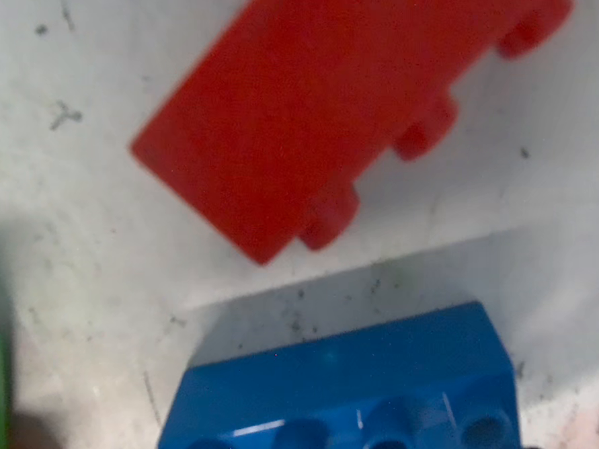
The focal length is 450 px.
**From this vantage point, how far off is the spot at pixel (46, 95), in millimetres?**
81 mm

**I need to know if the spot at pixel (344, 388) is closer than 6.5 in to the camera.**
yep

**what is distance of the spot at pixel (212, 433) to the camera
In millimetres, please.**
84 mm

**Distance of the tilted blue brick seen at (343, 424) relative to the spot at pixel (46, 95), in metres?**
0.074 m

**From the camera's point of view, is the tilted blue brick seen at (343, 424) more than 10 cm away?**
nope

